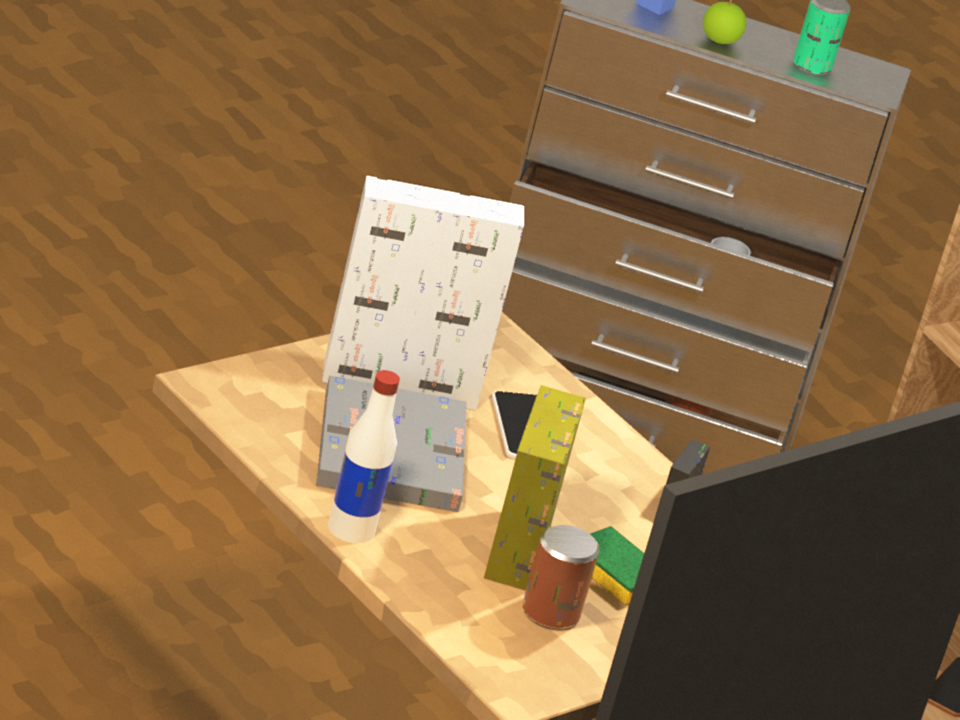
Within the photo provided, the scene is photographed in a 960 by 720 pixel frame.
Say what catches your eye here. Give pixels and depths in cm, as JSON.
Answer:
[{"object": "can", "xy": [560, 576], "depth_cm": 441.9}, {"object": "bottle", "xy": [366, 465], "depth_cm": 446.3}]

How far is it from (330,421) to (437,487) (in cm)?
17.7

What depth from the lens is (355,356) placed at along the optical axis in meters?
4.789

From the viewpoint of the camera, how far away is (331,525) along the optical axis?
4.532m

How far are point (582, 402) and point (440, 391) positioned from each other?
33.3 cm

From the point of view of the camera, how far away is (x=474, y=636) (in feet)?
14.500

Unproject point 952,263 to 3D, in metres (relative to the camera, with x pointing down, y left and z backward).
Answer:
(-0.148, -0.723, -5.578)

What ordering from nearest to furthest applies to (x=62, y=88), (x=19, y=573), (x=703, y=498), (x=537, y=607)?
(x=703, y=498), (x=537, y=607), (x=19, y=573), (x=62, y=88)

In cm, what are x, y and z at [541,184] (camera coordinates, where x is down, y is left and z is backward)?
(-30.0, -10.5, -624.0)

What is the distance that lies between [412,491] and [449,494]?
0.154ft

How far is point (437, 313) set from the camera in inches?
187.07

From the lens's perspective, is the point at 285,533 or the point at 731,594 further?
the point at 285,533

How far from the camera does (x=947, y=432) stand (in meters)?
4.222

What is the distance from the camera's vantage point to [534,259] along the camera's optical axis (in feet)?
20.112

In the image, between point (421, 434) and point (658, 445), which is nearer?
point (421, 434)

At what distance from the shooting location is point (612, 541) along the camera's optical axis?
4.601m

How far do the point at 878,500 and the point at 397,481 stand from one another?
69.0cm

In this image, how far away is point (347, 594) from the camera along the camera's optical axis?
18.879 feet
